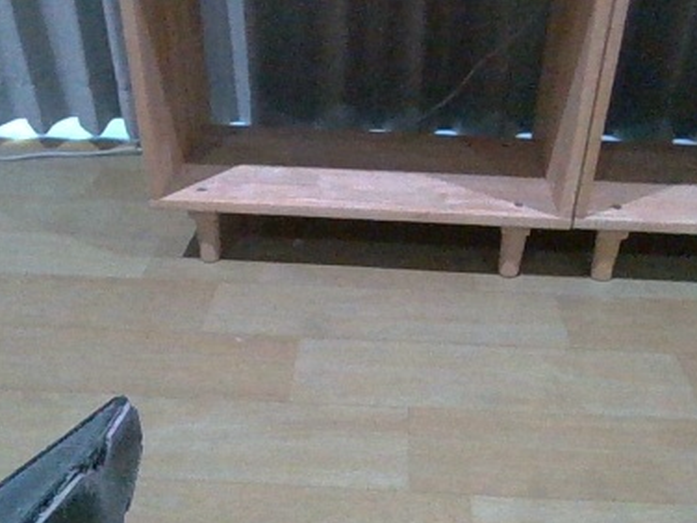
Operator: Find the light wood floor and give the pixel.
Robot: [386, 397]
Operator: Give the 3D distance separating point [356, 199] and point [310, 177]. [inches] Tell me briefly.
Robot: Around 4 in.
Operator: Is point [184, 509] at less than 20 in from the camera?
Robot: nope
